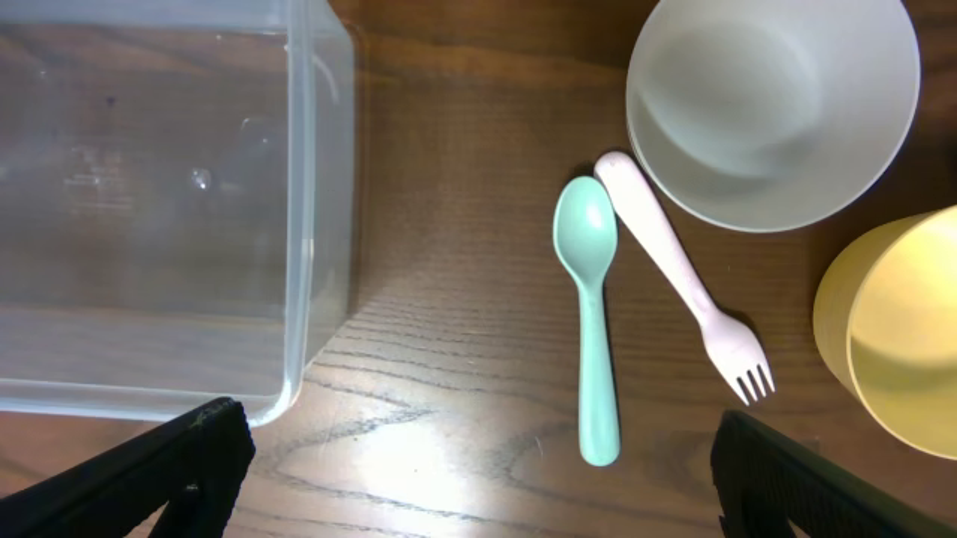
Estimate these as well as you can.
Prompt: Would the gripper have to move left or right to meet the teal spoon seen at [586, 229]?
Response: Right

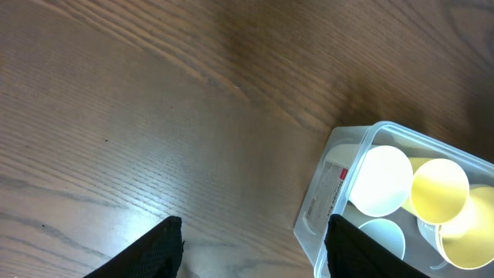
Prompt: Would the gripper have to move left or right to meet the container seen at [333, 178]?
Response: Right

